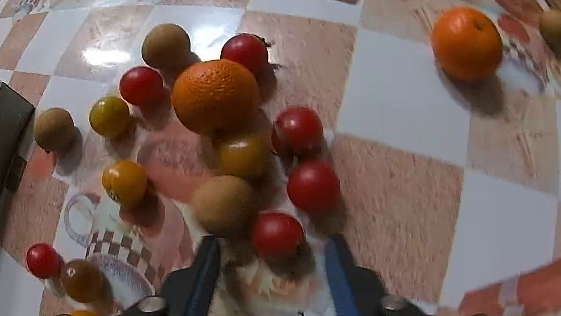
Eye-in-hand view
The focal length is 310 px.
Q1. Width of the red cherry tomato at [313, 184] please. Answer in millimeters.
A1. 20 mm.

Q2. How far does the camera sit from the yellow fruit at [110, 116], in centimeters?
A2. 14.0 cm.

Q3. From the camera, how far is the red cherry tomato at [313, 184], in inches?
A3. 4.6 in.

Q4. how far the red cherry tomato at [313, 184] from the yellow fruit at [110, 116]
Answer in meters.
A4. 0.104 m.

